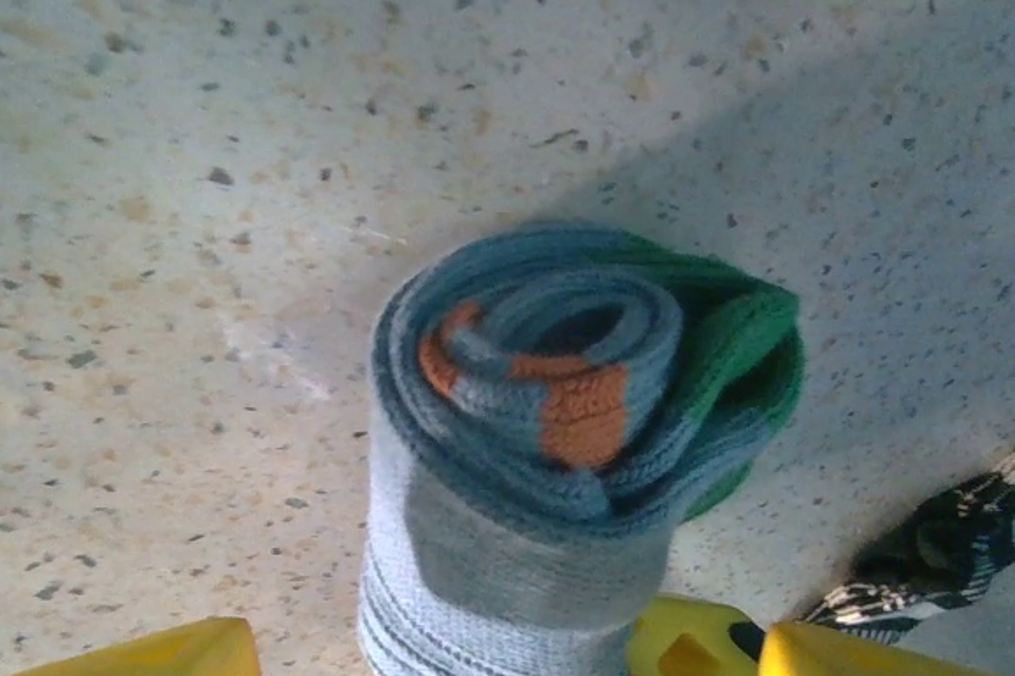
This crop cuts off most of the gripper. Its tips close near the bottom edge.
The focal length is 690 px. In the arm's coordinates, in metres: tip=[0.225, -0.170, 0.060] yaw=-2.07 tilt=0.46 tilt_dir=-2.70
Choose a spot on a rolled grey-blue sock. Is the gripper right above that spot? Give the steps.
Rolled grey-blue sock: at (550, 462)
Going straight down, the gripper lands at: (486, 609)
Error right in the image ~ 0.011 m
Error up in the image ~ 0.022 m
Image right, in the arm's axes = (cos(yaw), sin(yaw)) = (cos(-2.07), sin(-2.07)) = (-0.479, -0.878)
Image up, in the arm's axes = (-sin(yaw), cos(yaw)) = (0.878, -0.479)
Move = error right * image right + error up * image up = 0.011 * (-0.479, -0.878) + 0.022 * (0.878, -0.479) = (0.014, -0.020) m
Target = tip + move = (0.225, -0.170) + (0.014, -0.020) = (0.239, -0.190) m
Distance to move = sqrt(0.014**2 + (-0.020)**2) = 0.024 m
Lined up (within 0.02 m)? 0.024 >= 0.02, so no
